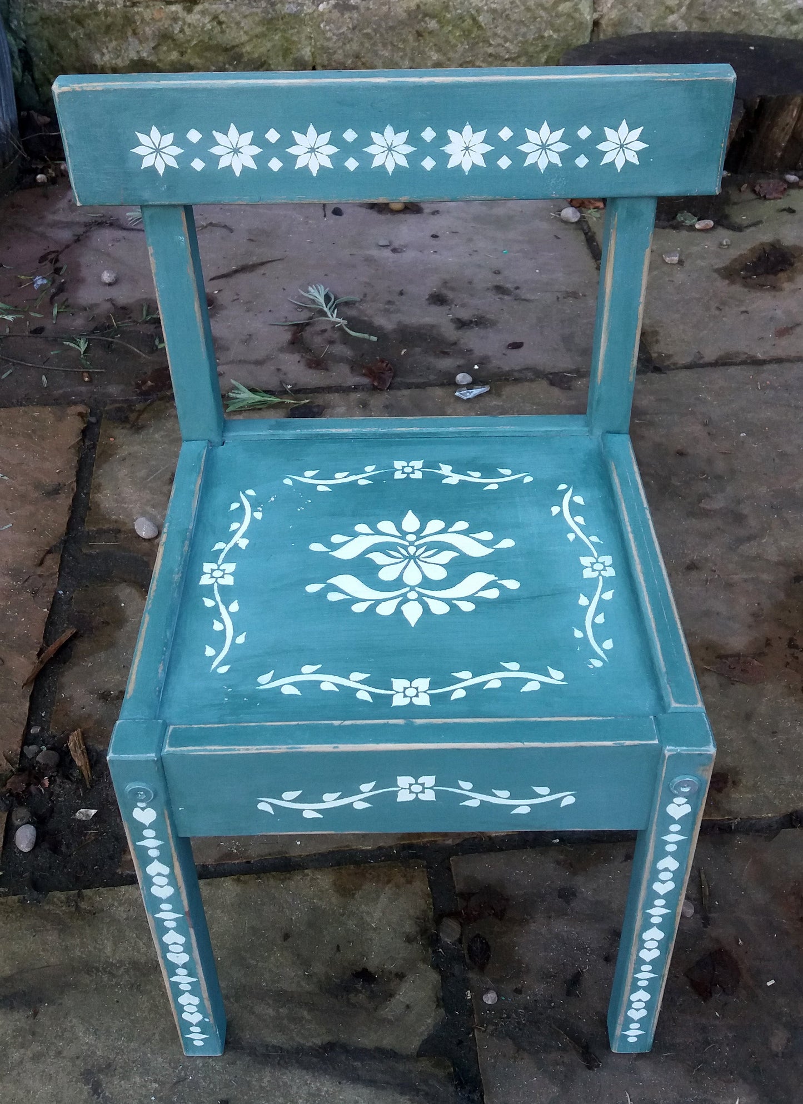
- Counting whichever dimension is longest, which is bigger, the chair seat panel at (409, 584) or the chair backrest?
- The chair backrest
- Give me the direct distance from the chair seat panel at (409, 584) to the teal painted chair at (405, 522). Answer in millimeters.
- 48 mm
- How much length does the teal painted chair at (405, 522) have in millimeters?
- 462 mm
